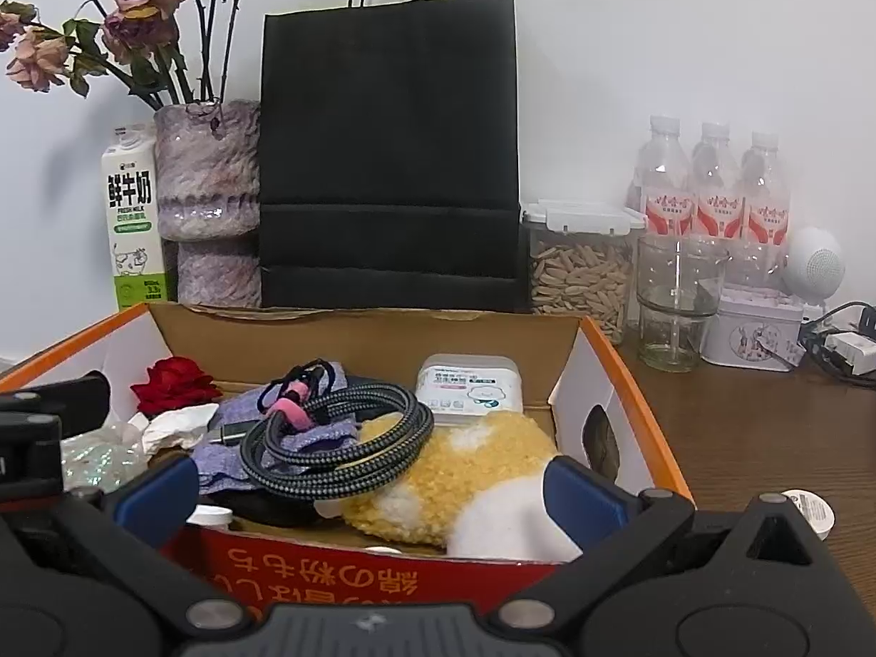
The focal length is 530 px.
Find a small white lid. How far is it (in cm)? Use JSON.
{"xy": [559, 215], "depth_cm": 43.5}
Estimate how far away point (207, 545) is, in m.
0.150
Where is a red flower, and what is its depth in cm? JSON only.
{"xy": [179, 383], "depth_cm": 33.6}
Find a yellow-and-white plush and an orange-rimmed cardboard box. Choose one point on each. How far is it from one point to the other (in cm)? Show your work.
Yellow-and-white plush: at (469, 460), depth: about 21.3 cm
Orange-rimmed cardboard box: at (579, 392), depth: about 29.8 cm
Offset in the image plane: about 8.5 cm
Depth offset = 29.8 - 21.3 = 8.5 cm
Total distance = sqrt(offset in the image plane^2 + depth offset^2) = sqrt(8.5^2 + 8.5^2) = 12.0 cm
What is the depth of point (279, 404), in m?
0.265
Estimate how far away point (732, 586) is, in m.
0.052
